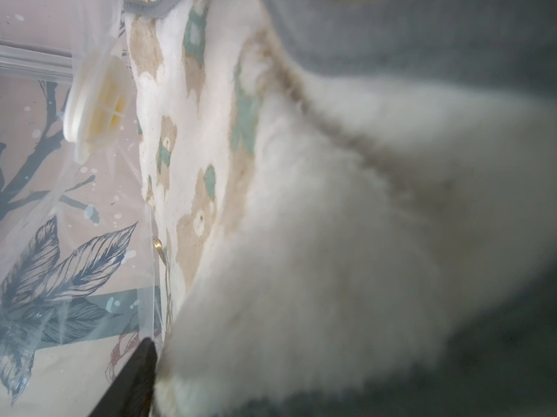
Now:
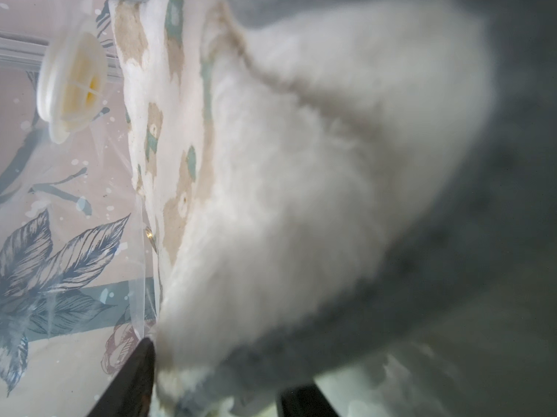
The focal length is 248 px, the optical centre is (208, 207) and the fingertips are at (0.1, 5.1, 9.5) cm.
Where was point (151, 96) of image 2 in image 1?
[165, 110]
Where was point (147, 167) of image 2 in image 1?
[158, 179]
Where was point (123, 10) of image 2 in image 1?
[139, 25]
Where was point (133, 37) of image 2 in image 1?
[148, 52]
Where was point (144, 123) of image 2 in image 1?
[157, 135]
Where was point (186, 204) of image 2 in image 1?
[203, 222]
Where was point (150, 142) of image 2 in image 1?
[162, 155]
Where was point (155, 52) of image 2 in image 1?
[171, 67]
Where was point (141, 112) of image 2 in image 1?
[154, 124]
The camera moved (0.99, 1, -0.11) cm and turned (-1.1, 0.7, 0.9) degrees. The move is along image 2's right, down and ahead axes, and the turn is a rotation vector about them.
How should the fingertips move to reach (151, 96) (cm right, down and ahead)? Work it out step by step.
Same point in image 1: (165, 110)
Lens distortion: small, but non-square pixels can throw off triangulation
Estimated depth ≈ 22.1 cm
Right of the camera ≈ -5.1 cm
Down from the camera ≈ -9.2 cm
From the fingertips = (right, down, depth) − fingertips = (-5.1, -9.2, 22.1) − (0.1, 5.1, 9.5) = (-5.2, -14.3, 12.6) cm
Between the fingers? no
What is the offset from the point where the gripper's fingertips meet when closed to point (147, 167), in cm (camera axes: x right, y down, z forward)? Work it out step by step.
Same point in image 1: (158, 179)
Lens distortion: small, but non-square pixels can throw off triangulation
Estimated depth ≈ 27.9 cm
Right of the camera ≈ -6.9 cm
Down from the camera ≈ -4.2 cm
From the fingertips = (right, down, depth) − fingertips = (-6.9, -4.2, 27.9) − (0.1, 5.1, 9.5) = (-7.0, -9.3, 18.4) cm
Between the fingers? no
